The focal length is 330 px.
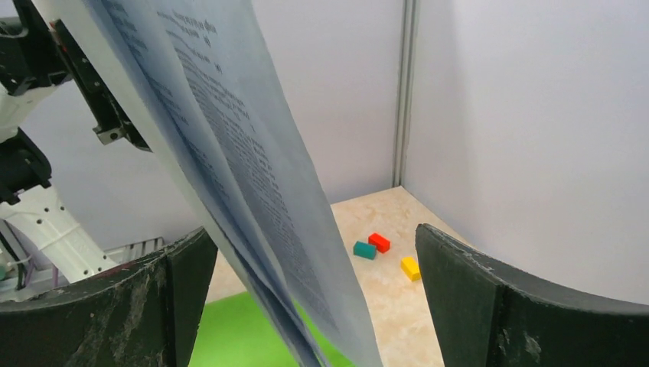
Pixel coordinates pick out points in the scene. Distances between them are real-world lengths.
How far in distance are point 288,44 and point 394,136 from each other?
426 mm

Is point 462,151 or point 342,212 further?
point 342,212

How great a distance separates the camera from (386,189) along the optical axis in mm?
1106

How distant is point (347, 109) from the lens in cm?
91.3

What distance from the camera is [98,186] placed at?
2.528ft

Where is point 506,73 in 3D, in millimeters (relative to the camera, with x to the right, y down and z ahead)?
(355, -219, 642)

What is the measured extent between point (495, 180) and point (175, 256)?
2.454 ft

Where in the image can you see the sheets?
(246,176)

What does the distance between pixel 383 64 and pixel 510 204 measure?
1.559 feet

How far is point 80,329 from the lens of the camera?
0.06m

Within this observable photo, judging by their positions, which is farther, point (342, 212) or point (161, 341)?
point (342, 212)

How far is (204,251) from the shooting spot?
0.433ft

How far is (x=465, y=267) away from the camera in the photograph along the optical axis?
3.92 inches

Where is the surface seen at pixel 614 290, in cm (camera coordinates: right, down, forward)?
(47.6, 17.3, 53.8)

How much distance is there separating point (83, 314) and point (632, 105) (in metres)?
0.64

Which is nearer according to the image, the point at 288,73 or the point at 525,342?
the point at 525,342

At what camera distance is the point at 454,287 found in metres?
0.11

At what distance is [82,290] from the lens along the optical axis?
77 mm
